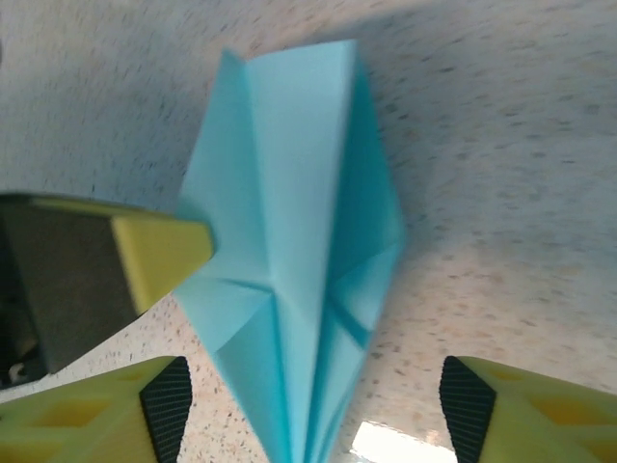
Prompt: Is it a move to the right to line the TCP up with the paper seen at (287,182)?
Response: nope

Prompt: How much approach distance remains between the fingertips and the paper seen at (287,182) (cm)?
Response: 8.7 cm

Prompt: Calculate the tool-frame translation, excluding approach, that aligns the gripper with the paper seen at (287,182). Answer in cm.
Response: left 1.1 cm; up 2.1 cm

